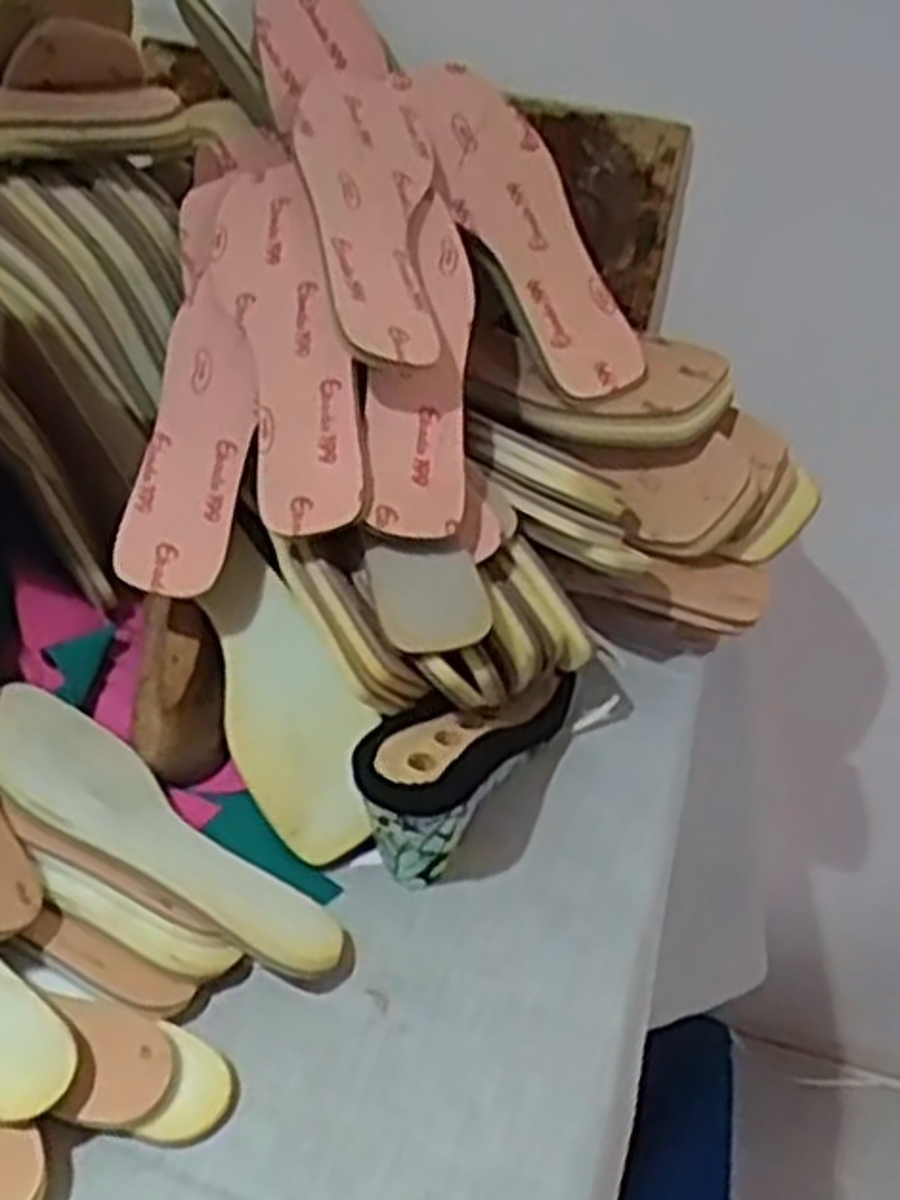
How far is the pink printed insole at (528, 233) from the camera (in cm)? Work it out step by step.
Endpoints: (445, 65), (604, 398)
Actual size: about 22.2 cm
Size in the image = sqrt((604 - 445)^2 + (398 - 65)^2) = 369 px
Focal length: about 1250 px
Distance from the camera = focal length * actual size / size in the image = 1250 * 22.2 / 369 = 75.2 cm
